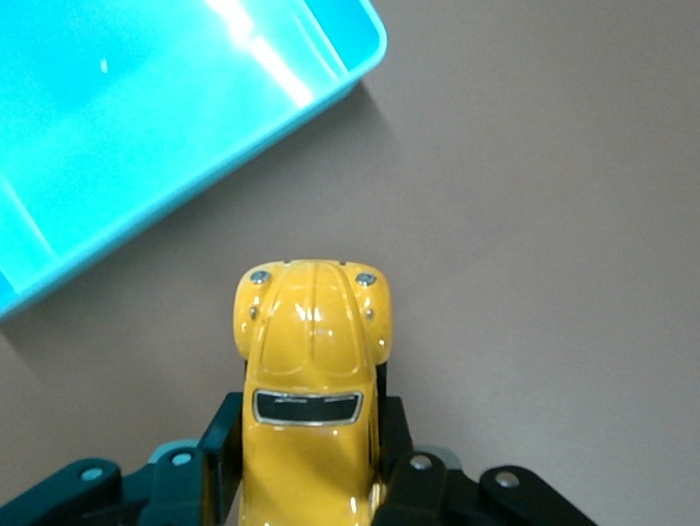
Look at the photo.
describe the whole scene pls A black gripper has a yellow toy car between its fingers at the bottom of the view. A shiny bright blue plastic container is at the upper left, casting a shadow on a plain grey surface. The right side of the surface is empty.
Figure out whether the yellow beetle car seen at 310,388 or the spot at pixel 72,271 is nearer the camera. The yellow beetle car seen at 310,388
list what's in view A yellow toy car, black gripper fingers, a bright blue plastic container and a plain grey surface.
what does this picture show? It shows a yellow toy car between black gripper fingers, near a blue plastic container on a grey surface.
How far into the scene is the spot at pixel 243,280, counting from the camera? Approx. 150 mm
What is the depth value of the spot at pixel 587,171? Approx. 373 mm
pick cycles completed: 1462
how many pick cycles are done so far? 1462 pick cycles are done.
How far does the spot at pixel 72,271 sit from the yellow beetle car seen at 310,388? Approx. 274 mm
